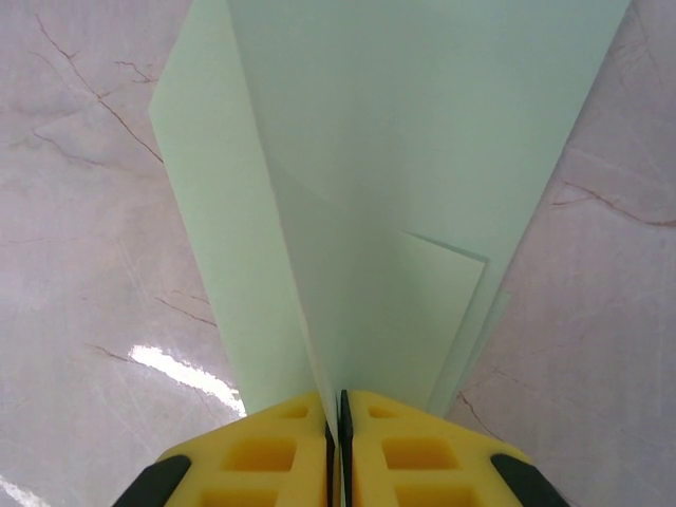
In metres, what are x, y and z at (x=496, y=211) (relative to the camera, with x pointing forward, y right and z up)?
(0.088, 0.035, 0.009)

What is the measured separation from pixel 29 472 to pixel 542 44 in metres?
0.163

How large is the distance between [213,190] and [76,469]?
8.1 cm

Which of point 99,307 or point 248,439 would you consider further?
point 99,307

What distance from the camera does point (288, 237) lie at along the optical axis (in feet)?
0.318

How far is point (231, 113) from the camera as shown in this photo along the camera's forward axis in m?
0.100

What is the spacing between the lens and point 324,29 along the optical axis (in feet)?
0.316

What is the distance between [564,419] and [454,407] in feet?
0.074

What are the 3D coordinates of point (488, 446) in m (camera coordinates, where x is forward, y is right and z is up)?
(0.065, 0.024, -0.030)

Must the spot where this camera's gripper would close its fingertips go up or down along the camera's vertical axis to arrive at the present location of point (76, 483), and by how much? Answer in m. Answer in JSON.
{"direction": "down", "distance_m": 0.024}

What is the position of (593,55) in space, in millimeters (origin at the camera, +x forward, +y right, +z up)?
(86, 55, 42)

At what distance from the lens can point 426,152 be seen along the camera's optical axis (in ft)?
0.298

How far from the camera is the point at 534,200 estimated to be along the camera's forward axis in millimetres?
88

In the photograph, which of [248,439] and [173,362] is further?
[173,362]

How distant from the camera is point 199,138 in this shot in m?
0.102

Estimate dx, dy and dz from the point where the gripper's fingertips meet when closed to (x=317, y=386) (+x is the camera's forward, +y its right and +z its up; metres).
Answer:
(0.003, -0.005, 0.005)

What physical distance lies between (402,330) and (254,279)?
36mm

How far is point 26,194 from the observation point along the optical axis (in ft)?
0.363

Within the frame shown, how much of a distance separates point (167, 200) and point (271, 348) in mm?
45

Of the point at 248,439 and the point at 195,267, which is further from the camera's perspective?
the point at 195,267

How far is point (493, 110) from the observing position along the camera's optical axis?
8.8 centimetres

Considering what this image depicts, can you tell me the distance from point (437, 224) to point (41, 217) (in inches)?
4.03

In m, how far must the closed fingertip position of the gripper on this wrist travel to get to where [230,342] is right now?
0.030

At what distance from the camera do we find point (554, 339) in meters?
0.087

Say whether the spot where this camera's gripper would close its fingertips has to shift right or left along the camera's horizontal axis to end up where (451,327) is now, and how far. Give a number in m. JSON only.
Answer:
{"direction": "right", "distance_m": 0.024}
